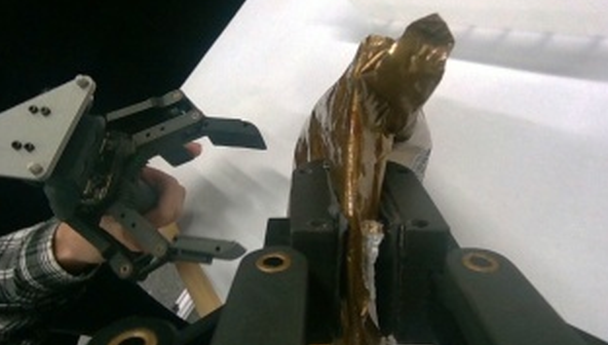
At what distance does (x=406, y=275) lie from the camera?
7.7 centimetres

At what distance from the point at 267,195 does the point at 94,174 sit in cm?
11.8

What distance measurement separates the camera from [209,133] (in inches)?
10.93

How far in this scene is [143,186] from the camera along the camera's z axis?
1.024 feet

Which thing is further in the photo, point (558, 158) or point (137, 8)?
point (137, 8)

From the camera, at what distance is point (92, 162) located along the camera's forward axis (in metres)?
0.27

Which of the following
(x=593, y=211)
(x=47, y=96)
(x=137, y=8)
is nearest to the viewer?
(x=593, y=211)

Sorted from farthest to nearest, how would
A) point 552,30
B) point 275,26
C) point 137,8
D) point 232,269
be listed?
point 137,8
point 275,26
point 232,269
point 552,30

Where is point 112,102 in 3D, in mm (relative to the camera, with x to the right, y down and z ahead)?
(-465, -170, 1036)

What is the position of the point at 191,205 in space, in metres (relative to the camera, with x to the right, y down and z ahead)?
(-0.101, 0.030, 0.385)

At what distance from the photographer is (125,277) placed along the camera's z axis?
25.0 centimetres

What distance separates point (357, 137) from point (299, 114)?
0.832ft

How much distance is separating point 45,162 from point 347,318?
21.4 centimetres

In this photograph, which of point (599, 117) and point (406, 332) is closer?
point (406, 332)

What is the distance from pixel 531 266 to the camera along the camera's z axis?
17.6cm

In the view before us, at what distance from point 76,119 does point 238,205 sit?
0.437 ft

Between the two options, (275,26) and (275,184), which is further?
(275,26)

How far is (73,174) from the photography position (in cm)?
25.5

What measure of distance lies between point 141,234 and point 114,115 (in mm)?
85

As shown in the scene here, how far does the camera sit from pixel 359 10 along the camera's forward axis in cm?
33.0

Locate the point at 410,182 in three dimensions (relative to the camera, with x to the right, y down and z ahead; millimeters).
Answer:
(24, 2, 97)

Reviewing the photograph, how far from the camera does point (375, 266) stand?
8.4 centimetres

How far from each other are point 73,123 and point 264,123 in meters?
0.16
